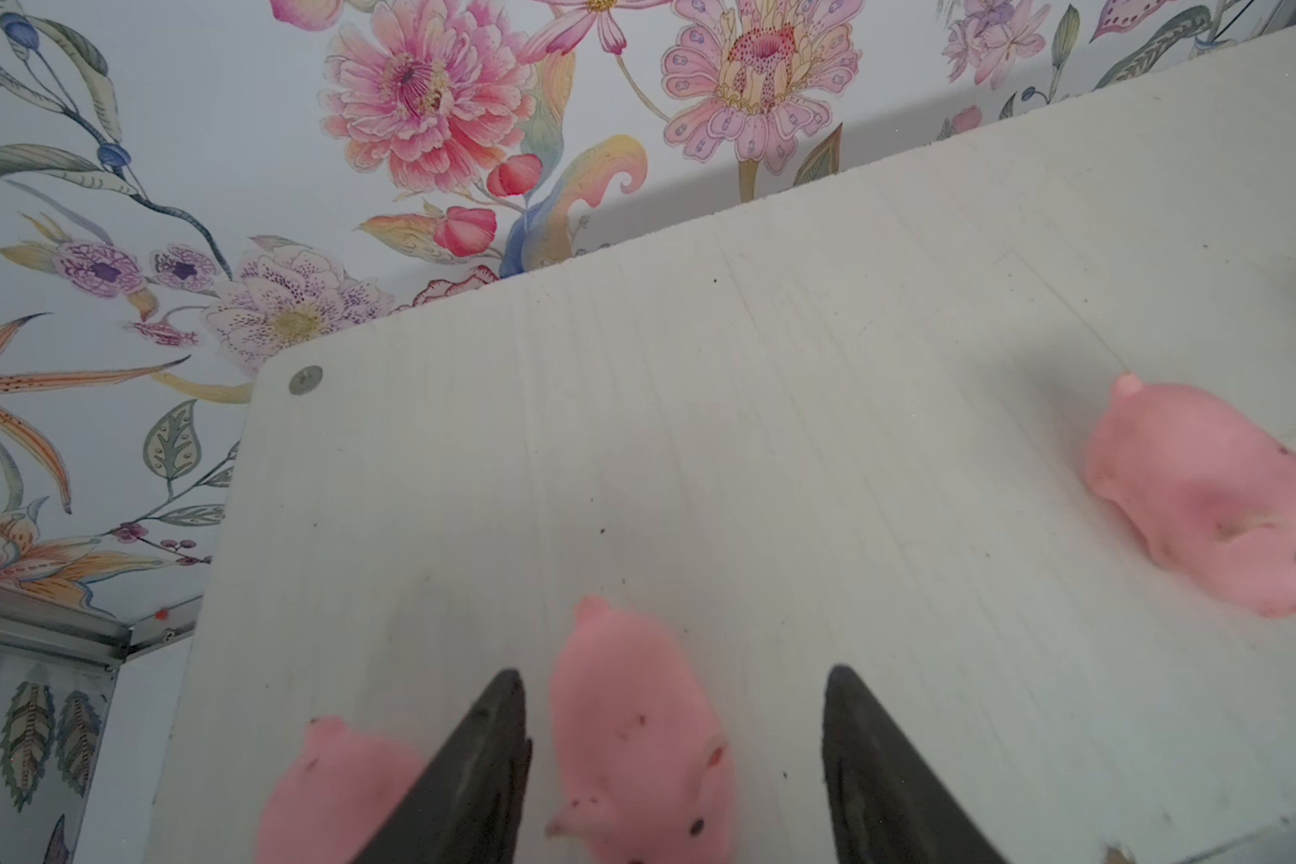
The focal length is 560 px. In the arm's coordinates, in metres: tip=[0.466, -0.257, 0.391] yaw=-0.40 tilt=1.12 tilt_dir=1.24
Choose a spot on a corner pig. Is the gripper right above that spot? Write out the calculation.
Corner pig: pixel (334, 812)
Spot straight below the gripper: (679, 714)
Error right in the picture ≈ -0.063 m
Error up in the picture ≈ -0.013 m
Picture right, in the arm's axes = (cos(yaw), sin(yaw)) = (cos(-0.40), sin(-0.40)) = (0.921, -0.389)
Picture up, in the arm's axes = (-sin(yaw), cos(yaw)) = (0.389, 0.921)
Move = error right · picture right + error up · picture up = -0.063 · (0.921, -0.389) + (-0.013) · (0.389, 0.921) = (-0.063, 0.013) m
Target = tip + move = (0.466, -0.257) + (-0.063, 0.013) = (0.403, -0.244) m
Length of the move = √((-0.063)² + 0.013²) = 0.064 m
Lined up (within 0.02 m)? 0.064 ≥ 0.02, so no
